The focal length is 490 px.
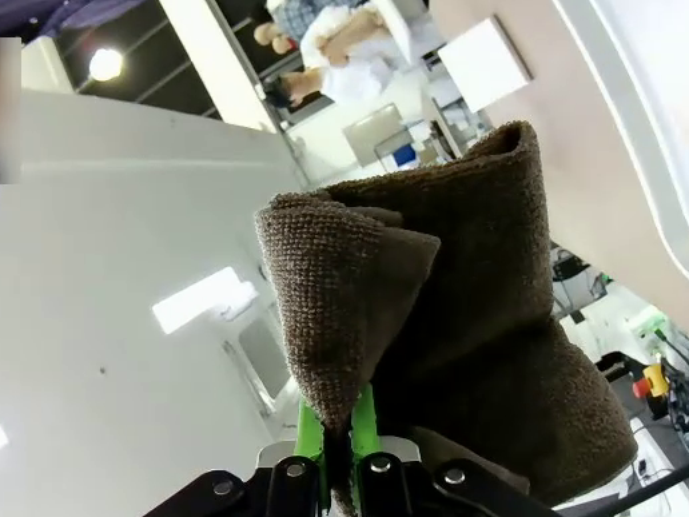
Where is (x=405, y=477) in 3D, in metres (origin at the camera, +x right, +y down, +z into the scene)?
(0.013, 0.044, 0.092)

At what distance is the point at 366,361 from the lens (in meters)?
0.117

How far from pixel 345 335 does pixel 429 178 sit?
0.051 meters

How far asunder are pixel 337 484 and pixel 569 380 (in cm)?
8.7

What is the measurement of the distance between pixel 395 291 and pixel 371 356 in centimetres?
1.7

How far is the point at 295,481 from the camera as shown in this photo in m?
0.092

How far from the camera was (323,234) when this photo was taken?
0.358 feet

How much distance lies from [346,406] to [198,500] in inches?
1.70

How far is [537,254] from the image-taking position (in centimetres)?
14.5

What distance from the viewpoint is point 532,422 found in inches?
5.64

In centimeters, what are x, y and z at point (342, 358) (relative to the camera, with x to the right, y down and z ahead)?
(0.0, 2.4, 11.4)

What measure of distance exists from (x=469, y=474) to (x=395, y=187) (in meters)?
0.077

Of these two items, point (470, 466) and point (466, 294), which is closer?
point (470, 466)

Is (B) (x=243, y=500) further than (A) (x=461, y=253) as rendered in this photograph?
No

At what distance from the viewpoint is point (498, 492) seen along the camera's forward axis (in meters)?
0.085

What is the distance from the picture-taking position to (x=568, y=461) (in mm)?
137

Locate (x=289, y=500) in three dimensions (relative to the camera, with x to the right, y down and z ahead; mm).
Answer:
(-10, 47, 86)

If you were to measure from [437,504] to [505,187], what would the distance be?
3.52 inches

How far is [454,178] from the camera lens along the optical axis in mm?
134

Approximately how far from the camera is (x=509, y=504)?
0.267ft
